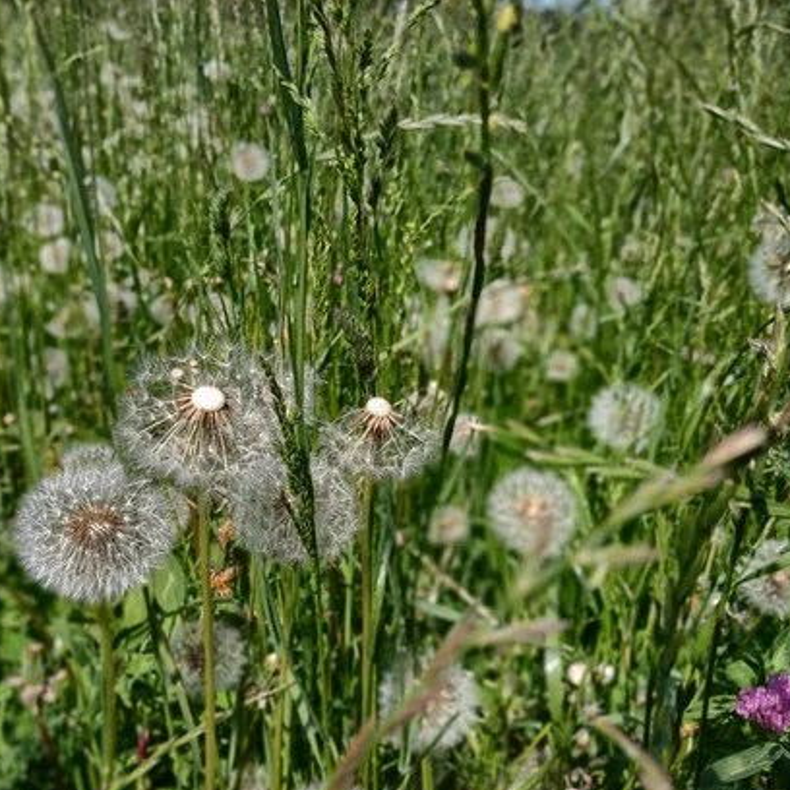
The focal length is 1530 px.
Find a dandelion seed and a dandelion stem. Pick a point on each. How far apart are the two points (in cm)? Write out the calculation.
Dandelion seed: pixel (93, 533), depth ≈ 45.3 cm
Dandelion stem: pixel (107, 694), depth ≈ 46.2 cm
Difference in the image plane ≈ 5.0 cm
Depth difference = 46.2 − 45.3 = 0.9 cm
Distance = √(difference in the image plane² + depth difference²) = √(5.0² + 0.9²) = 5.1 cm
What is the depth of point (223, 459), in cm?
42.2
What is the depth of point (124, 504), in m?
0.452
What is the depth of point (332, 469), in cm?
44.0
